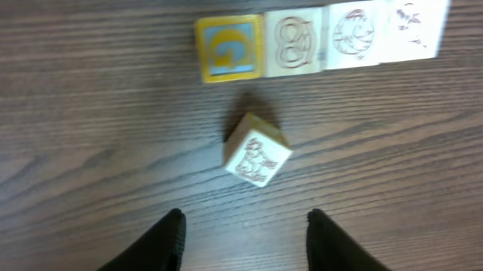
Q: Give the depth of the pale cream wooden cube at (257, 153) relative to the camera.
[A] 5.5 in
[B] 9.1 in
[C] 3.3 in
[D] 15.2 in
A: A
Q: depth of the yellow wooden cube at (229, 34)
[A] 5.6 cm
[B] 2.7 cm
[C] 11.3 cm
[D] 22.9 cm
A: C
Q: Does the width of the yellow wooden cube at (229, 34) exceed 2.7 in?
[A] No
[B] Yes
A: A
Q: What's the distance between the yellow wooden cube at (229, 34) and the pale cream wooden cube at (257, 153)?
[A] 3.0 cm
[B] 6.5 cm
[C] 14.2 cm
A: B
